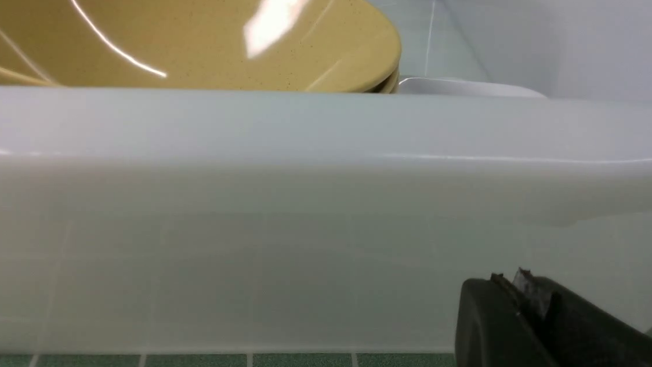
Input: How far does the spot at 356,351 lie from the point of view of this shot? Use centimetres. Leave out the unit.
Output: 23.8
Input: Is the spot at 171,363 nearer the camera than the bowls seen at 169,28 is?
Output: yep
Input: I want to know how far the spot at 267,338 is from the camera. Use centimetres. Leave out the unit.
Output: 22.2
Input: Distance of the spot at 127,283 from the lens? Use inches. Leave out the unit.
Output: 7.2
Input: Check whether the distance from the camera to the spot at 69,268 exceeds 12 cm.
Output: yep
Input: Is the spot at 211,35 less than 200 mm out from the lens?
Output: nope
